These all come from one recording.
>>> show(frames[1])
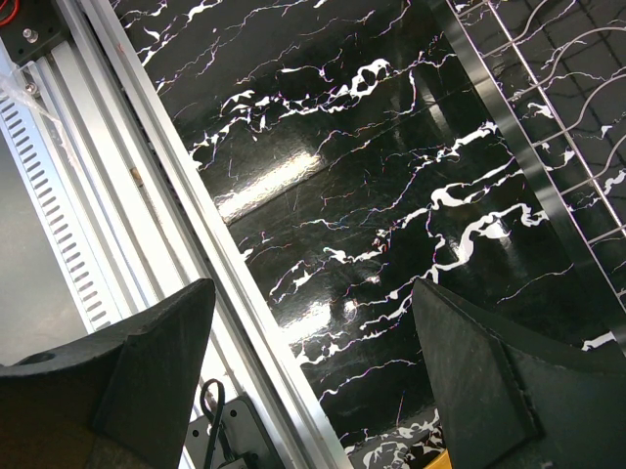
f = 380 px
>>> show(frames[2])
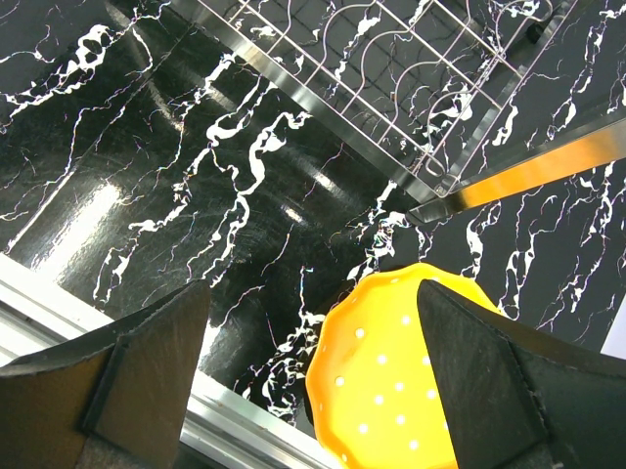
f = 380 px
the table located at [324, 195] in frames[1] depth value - 34.3 cm.
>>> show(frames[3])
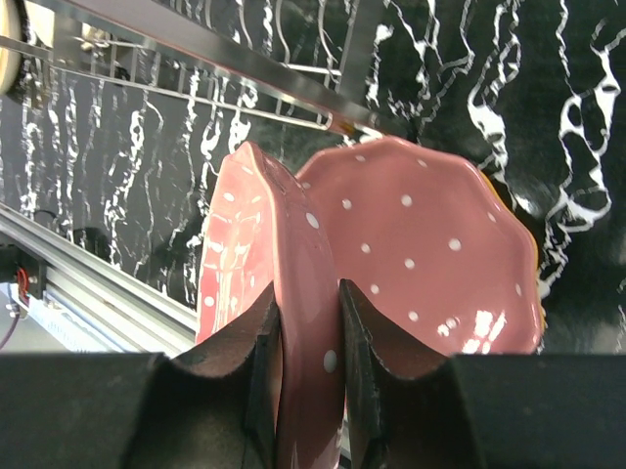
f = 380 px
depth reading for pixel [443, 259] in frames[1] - 32.0 cm.
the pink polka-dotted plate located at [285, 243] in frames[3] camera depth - 12.0 cm.
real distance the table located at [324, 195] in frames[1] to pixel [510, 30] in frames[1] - 21.4 cm.
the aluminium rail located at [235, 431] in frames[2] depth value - 32.1 cm.
